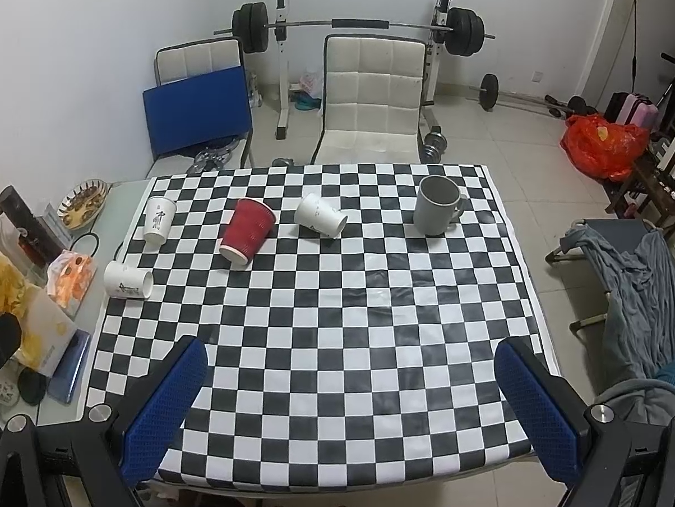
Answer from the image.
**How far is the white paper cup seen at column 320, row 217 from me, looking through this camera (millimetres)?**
Roughly 675mm.

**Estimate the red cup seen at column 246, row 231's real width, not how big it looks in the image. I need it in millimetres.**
Roughly 79mm.

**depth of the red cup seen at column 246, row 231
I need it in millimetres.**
Roughly 636mm.

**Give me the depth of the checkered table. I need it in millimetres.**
Roughly 581mm.

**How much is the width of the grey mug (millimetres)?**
Roughly 84mm.

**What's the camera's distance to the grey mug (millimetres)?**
Roughly 651mm.

